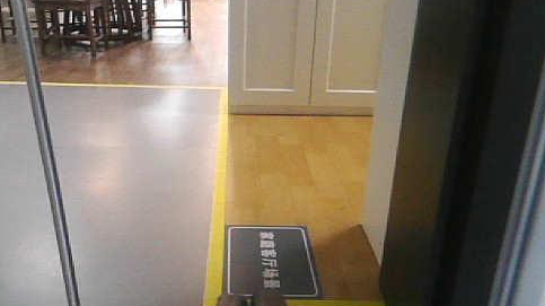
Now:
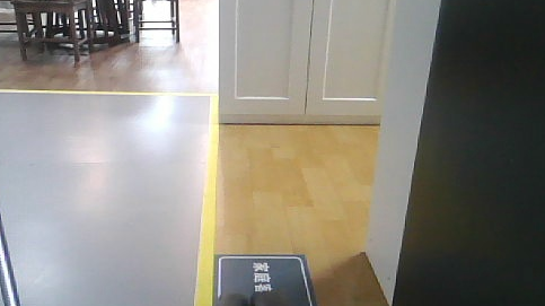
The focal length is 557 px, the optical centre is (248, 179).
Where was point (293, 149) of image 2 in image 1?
[298, 137]
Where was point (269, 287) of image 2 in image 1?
[273, 252]
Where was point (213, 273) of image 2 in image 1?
[224, 240]
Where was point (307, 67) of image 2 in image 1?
[311, 61]
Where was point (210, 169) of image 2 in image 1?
[220, 154]
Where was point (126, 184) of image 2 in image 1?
[144, 166]
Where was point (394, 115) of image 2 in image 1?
[385, 98]
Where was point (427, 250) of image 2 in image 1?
[408, 208]
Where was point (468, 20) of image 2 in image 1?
[439, 9]
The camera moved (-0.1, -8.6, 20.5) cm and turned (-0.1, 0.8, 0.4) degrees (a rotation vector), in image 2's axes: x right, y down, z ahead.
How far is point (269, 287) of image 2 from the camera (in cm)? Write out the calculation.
Match in image 1: (273, 252)
Lens distortion: small
Without the rotation = (273, 252) rotated by (0.1, -0.8, -0.4) degrees = (266, 251)
Parallax in y = 251 − 287 = -36 px
Pixels from centre = 251 − 179 = 72 px
Depth = (focal length × move down − pixels from centre × move ahead) ÷ parallax = (557 × (-8.6) − 72 × 20.5) ÷ (-36) = (-4790.2 − 1476) ÷ (-36) = -6266.2 ÷ (-36) = 174.1 cm
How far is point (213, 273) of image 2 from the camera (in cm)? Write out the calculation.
Match in image 1: (224, 240)
Lens distortion: small
Without the rotation = (224, 240) rotated by (0.1, -0.8, -0.4) degrees = (217, 239)
Parallax in y = 239 − 273 = -34 px
Pixels from centre = 239 − 179 = 60 px
Depth = (focal length × move down − pixels from centre × move ahead) ÷ parallax = (557 × (-8.6) − 60 × 20.5) ÷ (-34) = (-4790.2 − 1230) ÷ (-34) = -6020.2 ÷ (-34) = 177.1 cm
